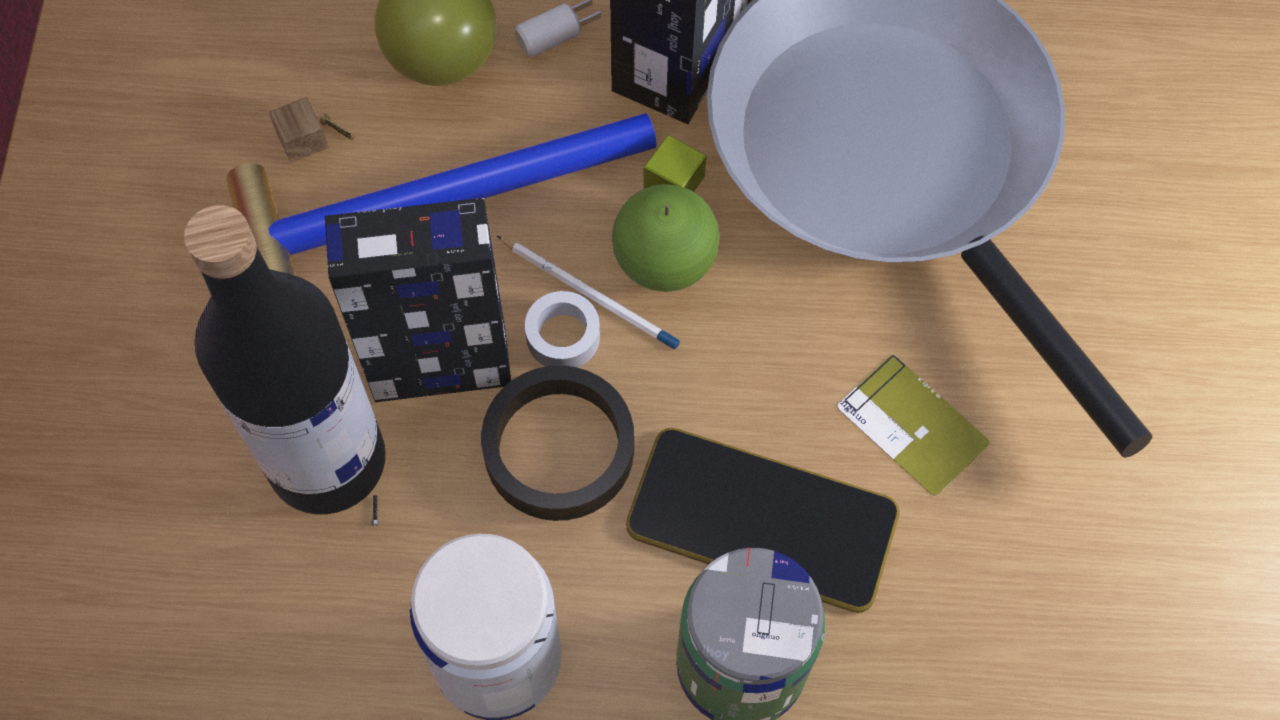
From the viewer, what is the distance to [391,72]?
115.1 centimetres

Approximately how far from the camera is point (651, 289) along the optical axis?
1.060 meters

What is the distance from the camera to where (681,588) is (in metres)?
1.002

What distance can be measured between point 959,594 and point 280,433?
422 mm

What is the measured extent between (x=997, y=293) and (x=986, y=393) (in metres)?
0.067

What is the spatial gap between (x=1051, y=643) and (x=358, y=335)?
45.7 cm

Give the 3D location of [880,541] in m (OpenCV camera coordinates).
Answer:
(0.149, 0.112, 1.006)

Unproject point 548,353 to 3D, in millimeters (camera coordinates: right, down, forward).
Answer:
(-59, -4, 1044)

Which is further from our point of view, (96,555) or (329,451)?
(96,555)

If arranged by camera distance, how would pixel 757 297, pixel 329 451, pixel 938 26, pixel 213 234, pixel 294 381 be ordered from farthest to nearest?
1. pixel 938 26
2. pixel 757 297
3. pixel 329 451
4. pixel 294 381
5. pixel 213 234

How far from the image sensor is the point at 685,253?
3.389 feet

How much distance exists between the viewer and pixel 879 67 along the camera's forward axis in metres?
1.151

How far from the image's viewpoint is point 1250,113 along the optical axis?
1.143 m

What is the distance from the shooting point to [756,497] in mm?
1017

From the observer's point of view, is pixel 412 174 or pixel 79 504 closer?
pixel 79 504

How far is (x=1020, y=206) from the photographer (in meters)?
1.067

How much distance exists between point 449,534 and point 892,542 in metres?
0.276
